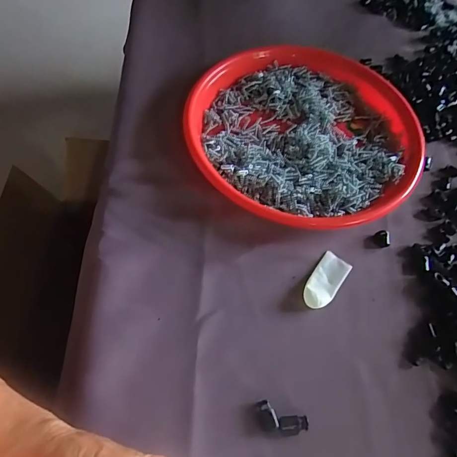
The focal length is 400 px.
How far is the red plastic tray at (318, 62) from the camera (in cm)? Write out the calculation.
Edges: (184, 136), (425, 138)
Actual span ≈ 24.7 cm
Span in the image = sqrt((425 - 184)^2 + (138 - 136)^2) = 241 px
Depth = focal length * actual span / span in the image = 400 * 24.7 / 241 = 41.0 cm
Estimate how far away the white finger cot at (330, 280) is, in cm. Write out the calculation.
Edges: (340, 258), (308, 307)
Actual span ≈ 5.0 cm
Span in the image = sqrt((340 - 308)^2 + (307 - 258)^2) = 59 px
Depth = focal length * actual span / span in the image = 400 * 5.0 / 59 = 33.9 cm
